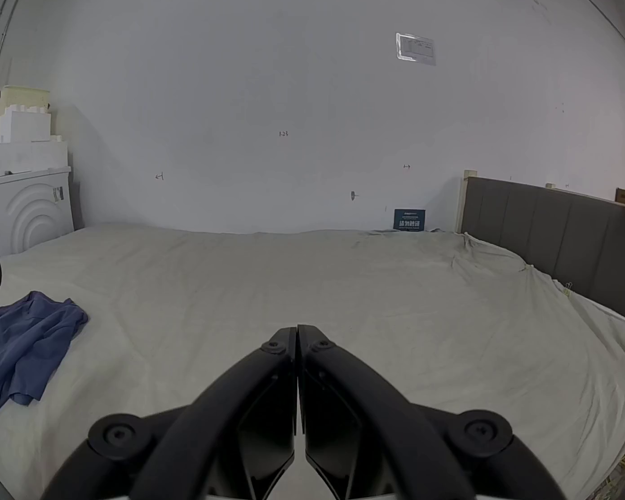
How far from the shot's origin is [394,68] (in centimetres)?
100.4

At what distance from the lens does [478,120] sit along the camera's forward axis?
1.099 meters

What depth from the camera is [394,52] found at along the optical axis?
3.190 ft

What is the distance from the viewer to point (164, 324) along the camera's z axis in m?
0.466

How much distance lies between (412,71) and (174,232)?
1.430 m

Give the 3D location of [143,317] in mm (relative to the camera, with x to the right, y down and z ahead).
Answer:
(-365, 160, 471)

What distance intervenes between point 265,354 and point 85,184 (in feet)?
5.701

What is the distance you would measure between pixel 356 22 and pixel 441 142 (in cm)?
76.5

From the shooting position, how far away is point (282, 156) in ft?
3.699

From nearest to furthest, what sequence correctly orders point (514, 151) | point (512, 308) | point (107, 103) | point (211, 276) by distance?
1. point (512, 308)
2. point (211, 276)
3. point (107, 103)
4. point (514, 151)

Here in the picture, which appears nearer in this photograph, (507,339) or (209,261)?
(507,339)

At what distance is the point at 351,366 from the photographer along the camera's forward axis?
0.253ft

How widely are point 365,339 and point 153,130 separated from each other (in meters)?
1.322

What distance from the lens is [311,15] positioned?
2.909ft

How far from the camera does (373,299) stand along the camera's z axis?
0.620m

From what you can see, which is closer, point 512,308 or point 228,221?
point 512,308

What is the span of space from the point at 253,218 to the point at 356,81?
84.3 cm

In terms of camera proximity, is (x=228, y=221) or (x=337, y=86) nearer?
(x=337, y=86)

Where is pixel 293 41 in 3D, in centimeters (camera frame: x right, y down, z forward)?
(-8.2, -98.6, 93.8)

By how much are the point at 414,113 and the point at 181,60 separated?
4.007 feet

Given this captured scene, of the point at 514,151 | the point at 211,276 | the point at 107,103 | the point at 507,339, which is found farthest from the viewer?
the point at 514,151

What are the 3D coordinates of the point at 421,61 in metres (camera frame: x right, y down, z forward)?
(0.578, -0.943, 0.990)

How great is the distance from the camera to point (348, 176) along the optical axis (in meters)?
1.175
